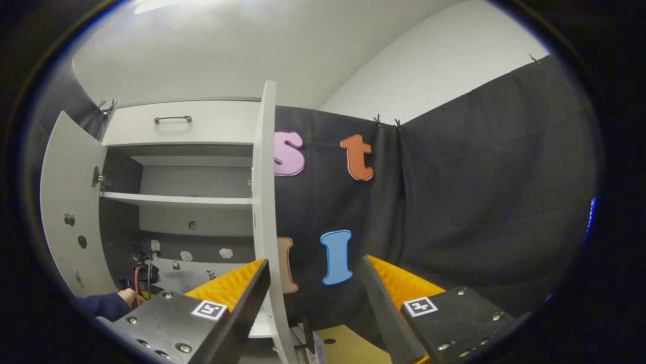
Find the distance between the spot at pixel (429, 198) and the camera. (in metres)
0.855
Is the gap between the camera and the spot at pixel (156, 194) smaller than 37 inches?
Yes.
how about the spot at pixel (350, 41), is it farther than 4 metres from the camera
No.
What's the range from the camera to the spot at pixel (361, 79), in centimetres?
222.1
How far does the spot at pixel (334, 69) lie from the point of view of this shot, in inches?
91.9
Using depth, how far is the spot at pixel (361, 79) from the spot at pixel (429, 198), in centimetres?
215.0
